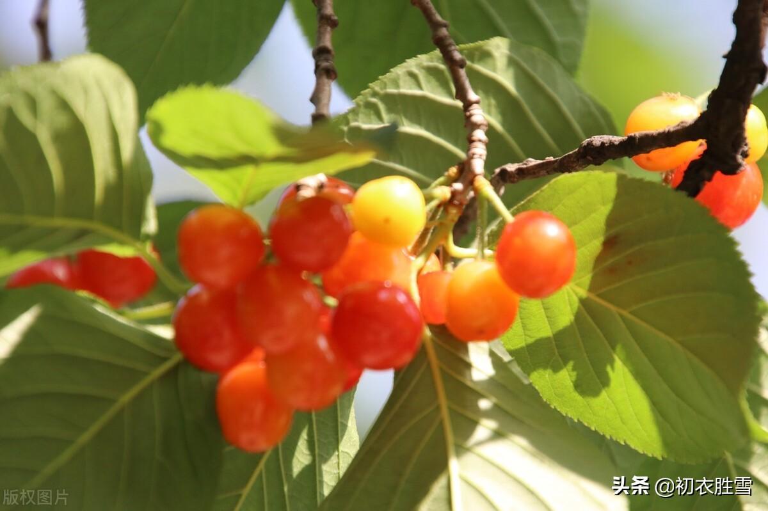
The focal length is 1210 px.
Operator: Can you tell me whether the unripe yellow cherry at (660, 120) or the ripe red cherry at (251, 409) is closer to the camera? Tell me briefly.
Robot: The nearer one is the ripe red cherry.
Operator: Find which of the green leaf at (471, 442) and the point at (498, 110) lies farther from the camera. Tell me briefly.
Robot: The point at (498, 110) sits farther back.
Operator: Estimate the distance from the camera to the point at (557, 361). Give it in m. Tell me briefly.
Robot: Roughly 0.222 m from the viewpoint.
